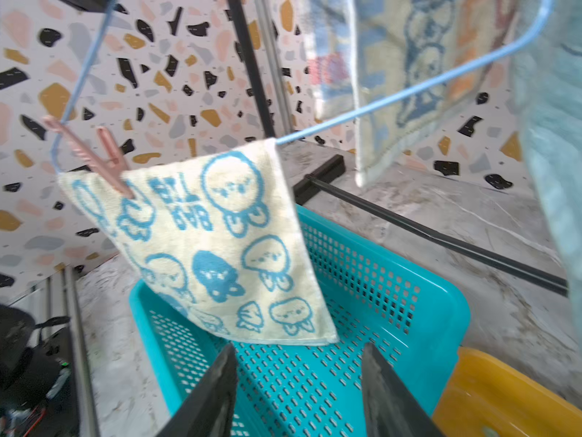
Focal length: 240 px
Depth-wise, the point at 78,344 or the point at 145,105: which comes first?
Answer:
the point at 78,344
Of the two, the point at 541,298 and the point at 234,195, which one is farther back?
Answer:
the point at 541,298
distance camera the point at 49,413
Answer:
about 352 mm
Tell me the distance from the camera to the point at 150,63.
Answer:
about 596 mm
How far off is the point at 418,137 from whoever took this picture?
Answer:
about 223 mm
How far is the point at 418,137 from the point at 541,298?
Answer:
about 287 mm
